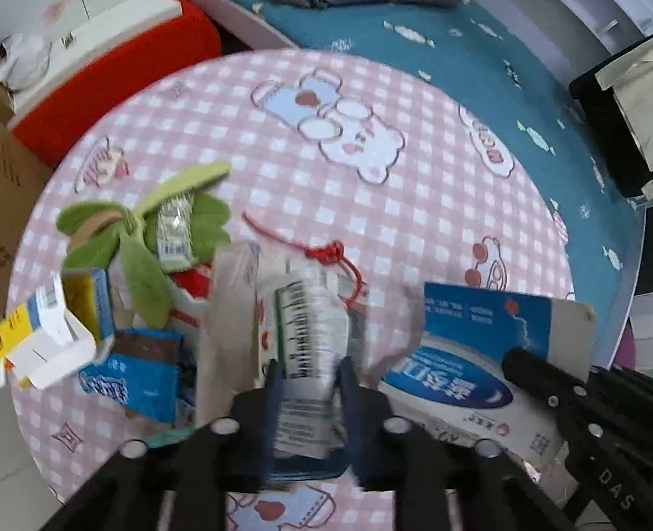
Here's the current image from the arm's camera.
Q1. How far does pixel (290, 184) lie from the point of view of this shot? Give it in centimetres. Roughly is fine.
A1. approximately 21 centimetres

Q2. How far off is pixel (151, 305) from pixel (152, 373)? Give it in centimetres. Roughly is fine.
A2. approximately 4 centimetres

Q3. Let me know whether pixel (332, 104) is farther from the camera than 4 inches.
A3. yes

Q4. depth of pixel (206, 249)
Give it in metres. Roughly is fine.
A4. approximately 0.17 metres

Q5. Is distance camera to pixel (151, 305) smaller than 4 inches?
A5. no

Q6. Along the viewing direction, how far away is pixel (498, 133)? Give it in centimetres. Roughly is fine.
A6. approximately 67 centimetres

